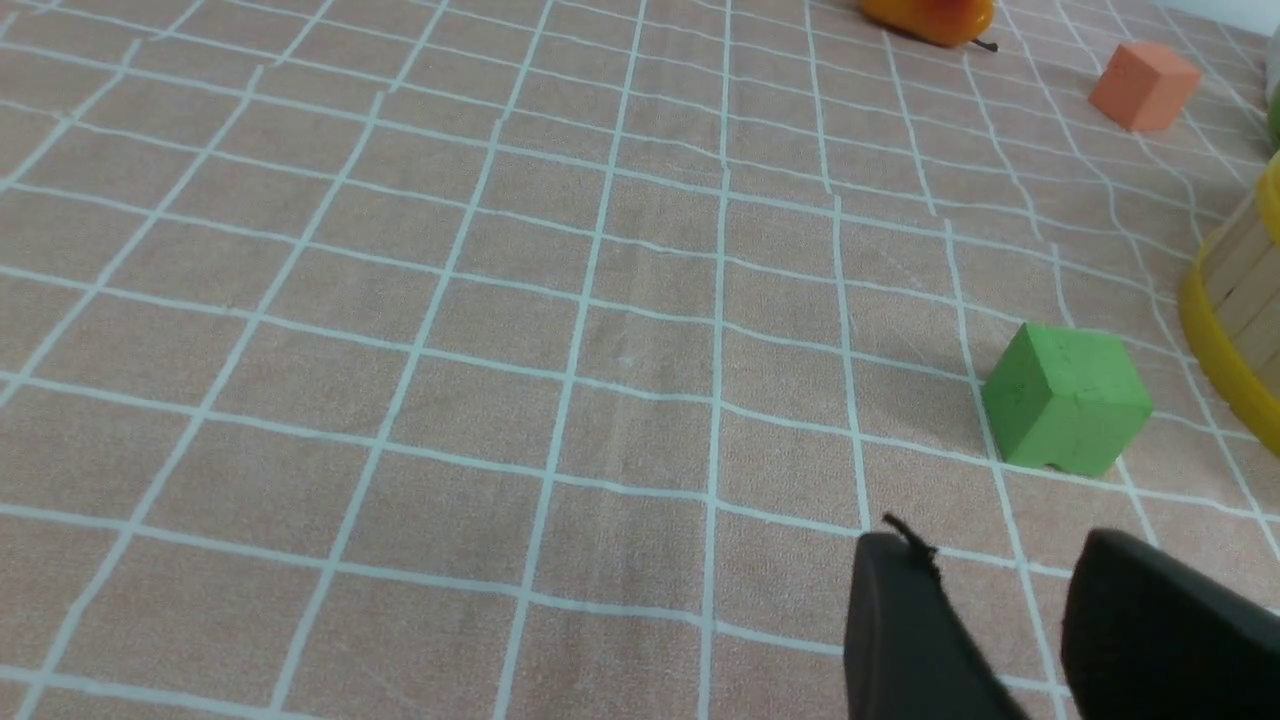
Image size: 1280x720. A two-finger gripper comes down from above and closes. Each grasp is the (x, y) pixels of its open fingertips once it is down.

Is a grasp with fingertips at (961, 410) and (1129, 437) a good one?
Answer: Yes

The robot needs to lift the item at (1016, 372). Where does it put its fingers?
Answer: [[919, 410], [1168, 436]]

